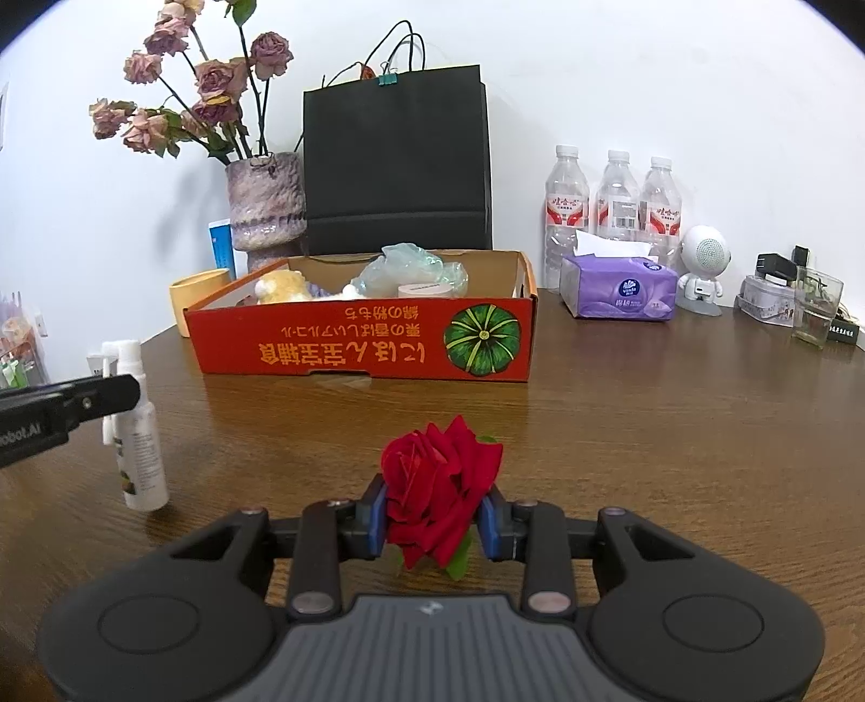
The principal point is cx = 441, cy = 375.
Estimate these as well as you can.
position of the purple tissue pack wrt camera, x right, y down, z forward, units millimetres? (193, -123, 438)
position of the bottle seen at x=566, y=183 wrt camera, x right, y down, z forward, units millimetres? (187, -290, 489)
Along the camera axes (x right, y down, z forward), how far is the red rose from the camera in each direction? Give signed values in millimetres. (2, 26, 121)
